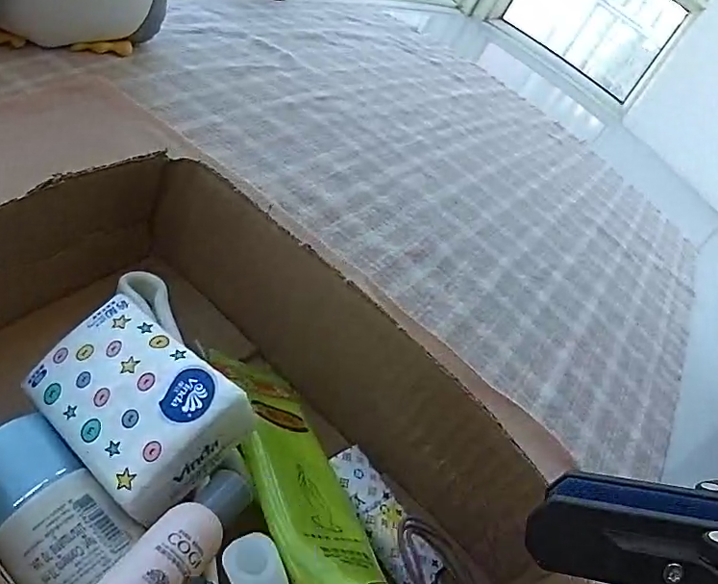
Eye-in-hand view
(1) between point (566, 294) and point (367, 219) which is further from camera
Solution: Point (566, 294)
(2) From point (361, 356), how far is point (557, 359)? (in centimetres) Roughly is fine.
Solution: 21 centimeters
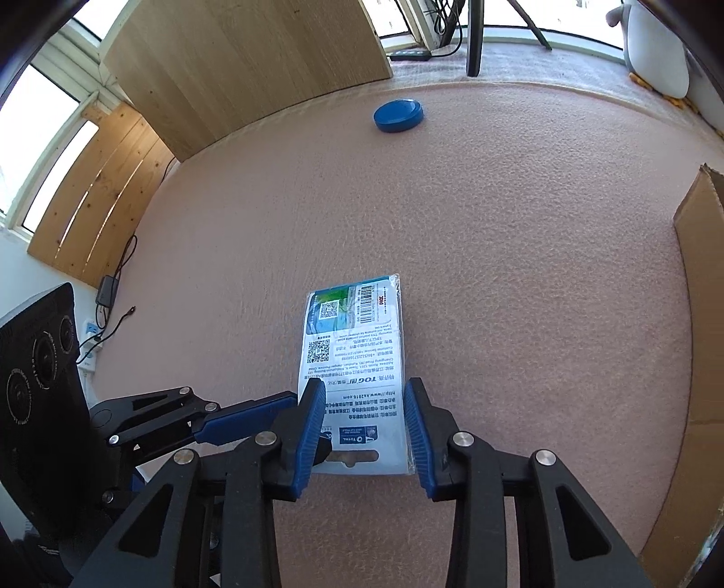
(3) between point (521, 121) and point (388, 491) which is further from camera
Solution: Point (521, 121)
(4) From point (323, 525), how far is point (388, 491)? (in centimetres) Roughly is fine.
Solution: 5 centimeters
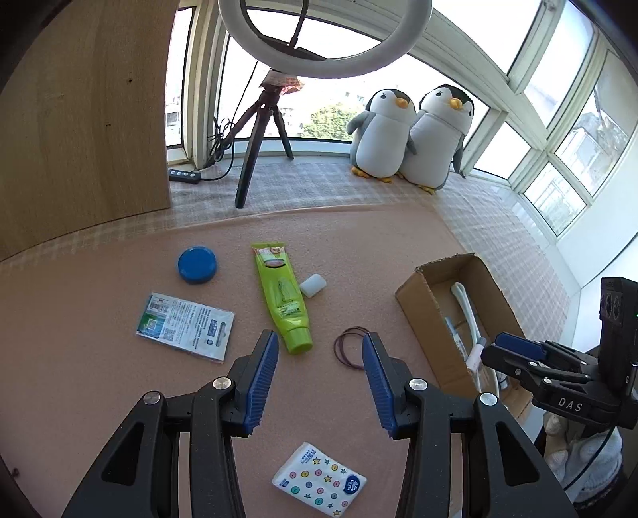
(5) between point (129, 165) and point (284, 433) which is further from camera
Solution: Point (129, 165)
(6) From point (352, 103), how far is point (426, 126)? (in centimetres) Roughly is fine.
Solution: 18 centimeters
